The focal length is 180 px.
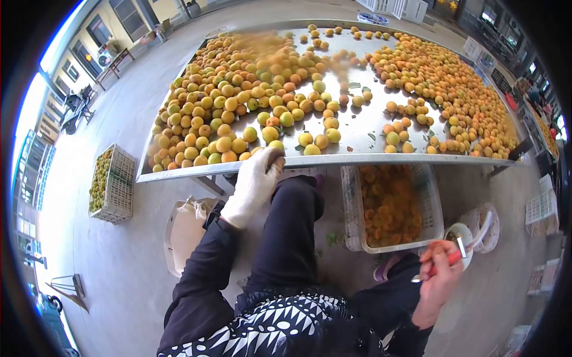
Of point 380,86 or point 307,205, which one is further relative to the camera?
point 380,86

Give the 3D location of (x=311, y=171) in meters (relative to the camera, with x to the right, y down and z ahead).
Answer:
(0.093, -0.091, 0.916)

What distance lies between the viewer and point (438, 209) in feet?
1.76

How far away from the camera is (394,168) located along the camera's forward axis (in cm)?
72.9

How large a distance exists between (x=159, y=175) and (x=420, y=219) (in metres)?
1.00

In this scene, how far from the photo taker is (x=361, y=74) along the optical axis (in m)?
0.62

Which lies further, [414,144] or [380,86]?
[380,86]

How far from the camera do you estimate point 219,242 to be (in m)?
0.29

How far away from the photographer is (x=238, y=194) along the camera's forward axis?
0.32 metres

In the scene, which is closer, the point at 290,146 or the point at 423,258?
the point at 423,258

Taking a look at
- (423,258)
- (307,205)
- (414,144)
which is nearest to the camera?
(423,258)

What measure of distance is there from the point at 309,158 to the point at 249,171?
7.13 inches

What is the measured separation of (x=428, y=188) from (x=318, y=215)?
50.2 centimetres

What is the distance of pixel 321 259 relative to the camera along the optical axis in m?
0.78

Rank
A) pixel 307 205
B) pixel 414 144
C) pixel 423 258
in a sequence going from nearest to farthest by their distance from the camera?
pixel 423 258
pixel 307 205
pixel 414 144

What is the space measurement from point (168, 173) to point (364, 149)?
603mm

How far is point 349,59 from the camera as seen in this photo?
2.115 feet

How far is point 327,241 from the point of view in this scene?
80.1 centimetres

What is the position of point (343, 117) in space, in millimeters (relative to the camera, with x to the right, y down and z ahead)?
(165, -238, 551)

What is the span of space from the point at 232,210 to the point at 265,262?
195 mm

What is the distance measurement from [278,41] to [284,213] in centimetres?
84.4

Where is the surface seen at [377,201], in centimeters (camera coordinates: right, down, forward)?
(34.3, 4.7, 68.5)

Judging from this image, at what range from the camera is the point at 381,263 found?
720 mm
